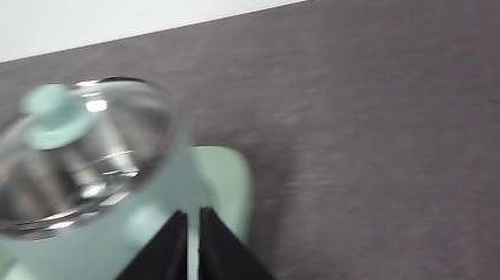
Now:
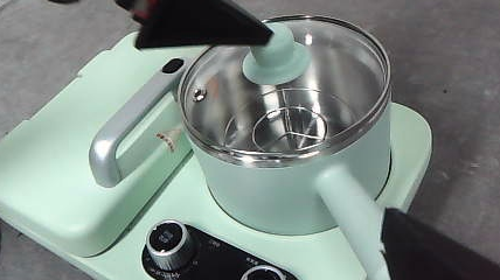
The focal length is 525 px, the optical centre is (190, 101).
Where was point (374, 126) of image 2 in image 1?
[175, 159]
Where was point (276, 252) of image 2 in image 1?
out of view
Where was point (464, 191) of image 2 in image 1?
[292, 210]
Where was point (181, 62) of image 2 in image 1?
out of view
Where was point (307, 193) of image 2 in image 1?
[127, 247]
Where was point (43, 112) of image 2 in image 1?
out of view
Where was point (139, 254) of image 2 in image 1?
out of view
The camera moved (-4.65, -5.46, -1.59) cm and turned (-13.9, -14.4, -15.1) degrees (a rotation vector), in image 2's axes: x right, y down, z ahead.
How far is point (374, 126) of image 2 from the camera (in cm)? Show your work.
In image 1: (175, 159)
Lens distortion: small
Corrected for the turn = (175, 159) rotated by (13.9, 14.4, 15.1) degrees = (310, 43)
Disparity in y = 43 − 126 = -83 px
Pixels from centre = 43 − 101 = -58 px
Depth = (focal length × move down − pixels from centre × move ahead) ÷ disparity = (525 × (-5.46) − (-58) × (-1.59)) ÷ (-83) = (-2866.5 − 92.22) ÷ (-83) = -2958.72 ÷ (-83) = 35.6 cm
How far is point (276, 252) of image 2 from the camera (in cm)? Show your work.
In image 1: out of view, so can't triangulate
Depth ≈ 38.6 cm
